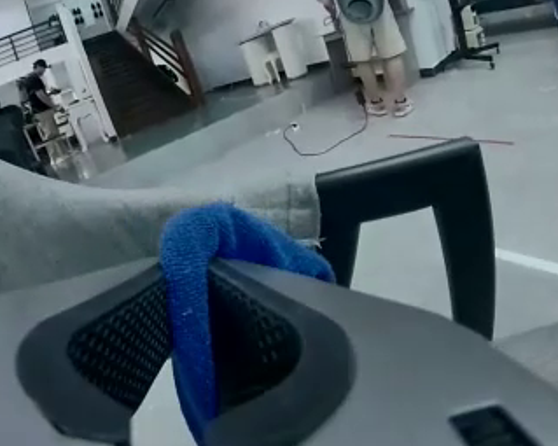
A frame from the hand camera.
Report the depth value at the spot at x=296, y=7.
2.87 metres
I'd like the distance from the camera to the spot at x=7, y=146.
0.89 metres
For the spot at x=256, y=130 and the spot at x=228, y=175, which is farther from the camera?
The spot at x=256, y=130
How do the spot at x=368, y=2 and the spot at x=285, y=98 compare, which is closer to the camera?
The spot at x=368, y=2
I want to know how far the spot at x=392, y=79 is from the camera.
1.76 metres
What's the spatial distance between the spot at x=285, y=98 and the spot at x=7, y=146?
2.45 metres
